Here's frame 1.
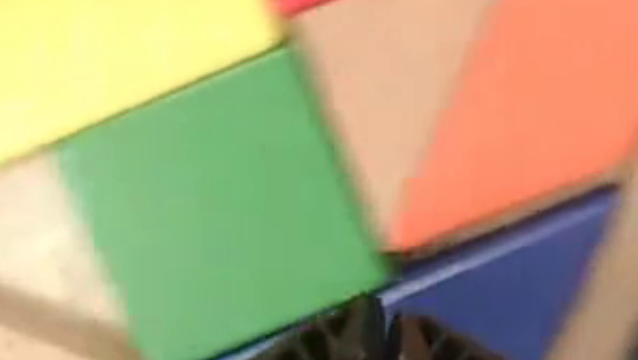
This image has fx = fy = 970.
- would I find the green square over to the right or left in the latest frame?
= left
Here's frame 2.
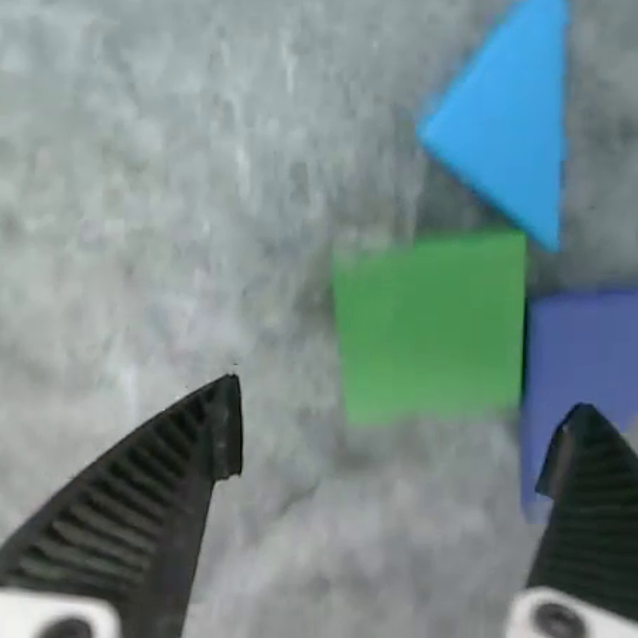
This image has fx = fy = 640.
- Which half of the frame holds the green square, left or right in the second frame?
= right
